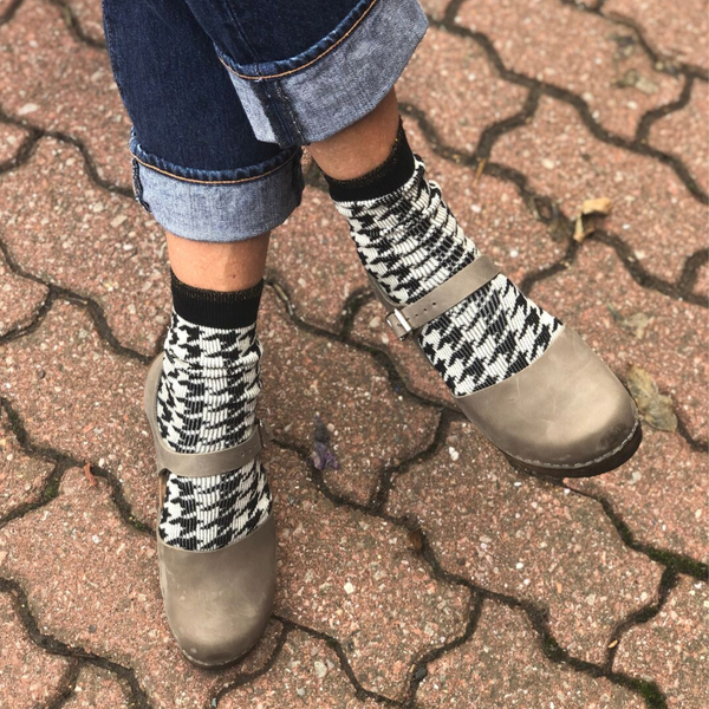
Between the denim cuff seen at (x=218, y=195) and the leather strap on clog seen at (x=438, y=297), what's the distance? About 19.8 cm.
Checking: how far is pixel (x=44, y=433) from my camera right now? Somewhere near 113.7 cm.
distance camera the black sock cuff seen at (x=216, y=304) 93.9 cm or so.
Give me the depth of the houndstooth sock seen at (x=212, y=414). Approximately 98.6 cm.
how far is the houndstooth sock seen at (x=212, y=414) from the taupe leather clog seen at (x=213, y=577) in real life Roughly 14.8 cm in a straight line.
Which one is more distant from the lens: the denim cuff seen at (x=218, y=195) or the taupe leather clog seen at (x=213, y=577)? The taupe leather clog lies farther out.
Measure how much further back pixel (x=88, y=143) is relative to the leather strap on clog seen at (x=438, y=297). Roughly 31.0 cm.
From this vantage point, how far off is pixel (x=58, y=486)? 111.4 cm from the camera.
